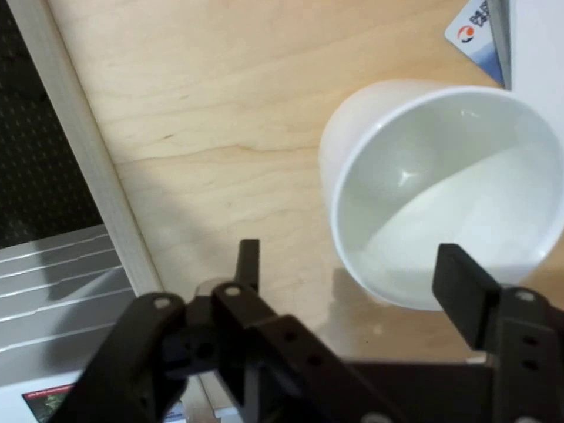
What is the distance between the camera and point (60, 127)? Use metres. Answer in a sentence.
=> I'd estimate 0.956 metres.
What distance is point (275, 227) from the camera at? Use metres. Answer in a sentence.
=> It's roughly 0.279 metres from the lens.
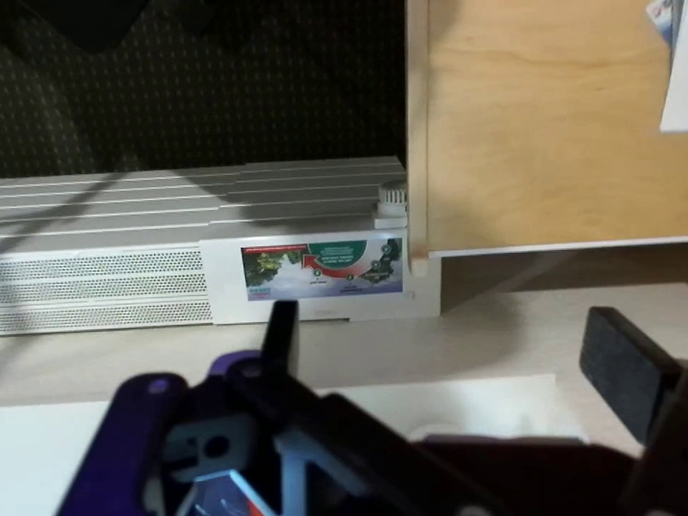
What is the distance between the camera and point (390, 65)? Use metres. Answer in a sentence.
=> I'd estimate 1.190 metres.
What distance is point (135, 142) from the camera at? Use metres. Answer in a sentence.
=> It's roughly 1.240 metres from the lens.
